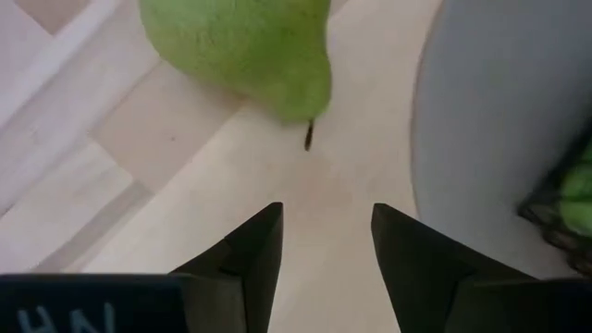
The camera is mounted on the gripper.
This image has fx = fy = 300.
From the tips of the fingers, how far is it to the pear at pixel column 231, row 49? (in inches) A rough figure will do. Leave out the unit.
3
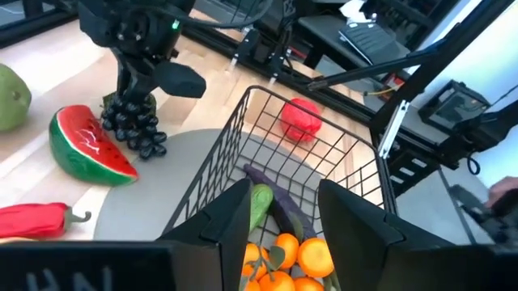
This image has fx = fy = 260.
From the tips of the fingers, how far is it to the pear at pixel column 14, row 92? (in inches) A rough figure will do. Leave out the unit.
15
